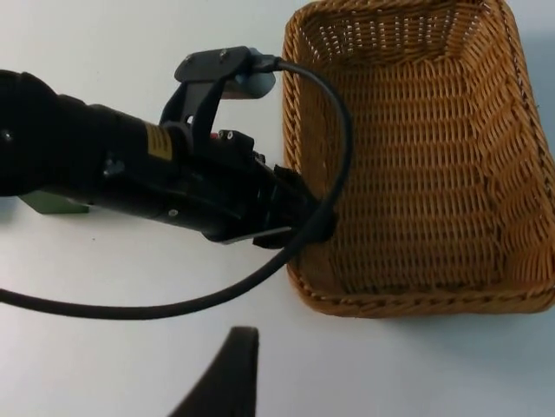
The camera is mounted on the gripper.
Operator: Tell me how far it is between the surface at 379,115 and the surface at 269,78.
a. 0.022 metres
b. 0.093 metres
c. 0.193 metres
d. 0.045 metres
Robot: c.
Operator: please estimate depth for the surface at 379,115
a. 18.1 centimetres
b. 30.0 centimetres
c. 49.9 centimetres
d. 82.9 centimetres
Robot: c.
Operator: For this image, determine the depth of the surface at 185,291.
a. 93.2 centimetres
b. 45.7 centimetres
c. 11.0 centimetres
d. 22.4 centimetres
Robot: b.
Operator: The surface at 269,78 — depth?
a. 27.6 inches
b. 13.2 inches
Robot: b.
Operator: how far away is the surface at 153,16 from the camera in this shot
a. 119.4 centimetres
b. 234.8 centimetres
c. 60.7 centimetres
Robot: c.
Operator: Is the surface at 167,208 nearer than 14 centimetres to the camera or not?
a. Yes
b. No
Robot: b.
